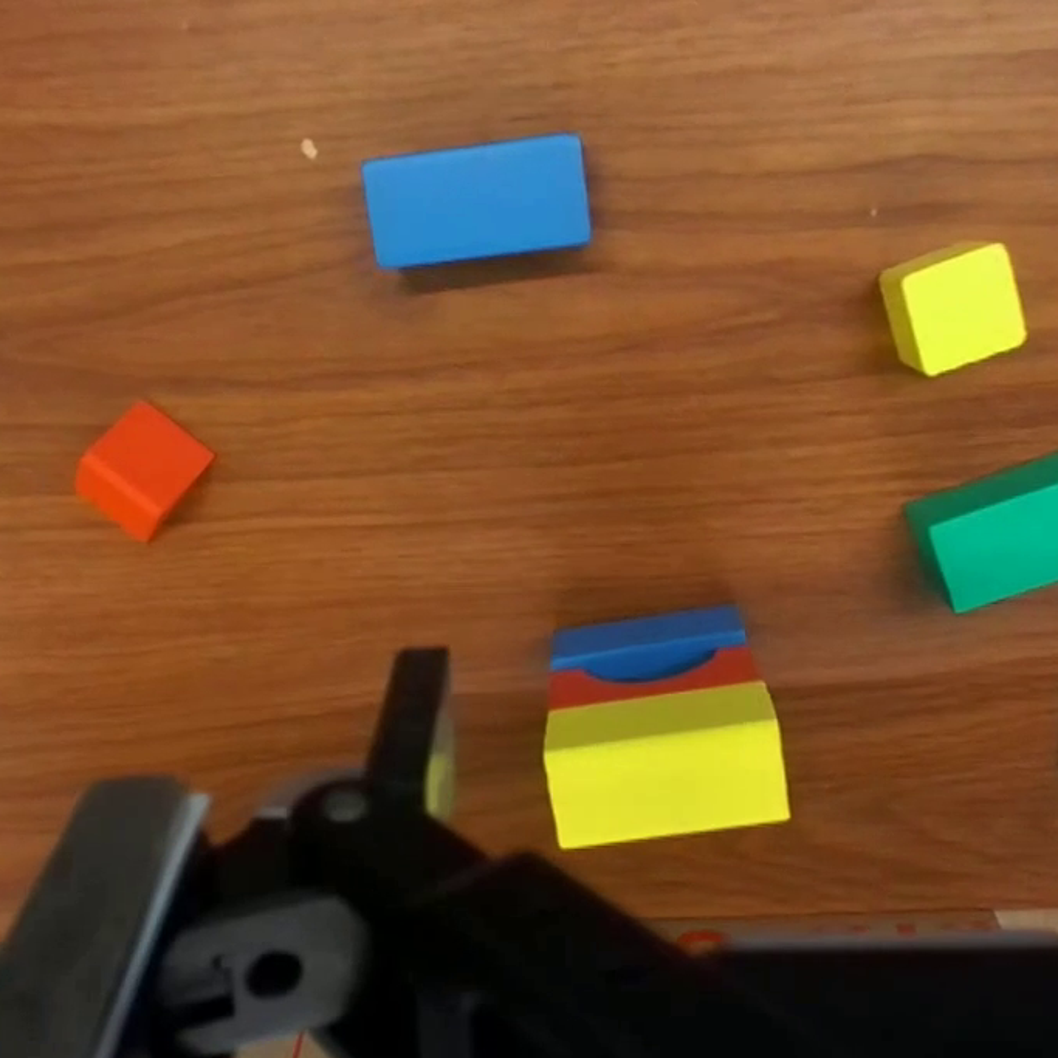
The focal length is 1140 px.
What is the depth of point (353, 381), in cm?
35.4
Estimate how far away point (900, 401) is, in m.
0.347
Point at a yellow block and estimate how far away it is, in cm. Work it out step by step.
Position in the image: (665, 764)
Edges: (547, 782), (779, 749)
Apparent size = √((779 − 547)² + (782 − 749)²) = 234 px
True size ≈ 5.9 cm
Distance from the camera = focal length × true size ÷ apparent size = 1140 × 5.9 ÷ 234 = 28.7 cm
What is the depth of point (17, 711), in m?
0.393
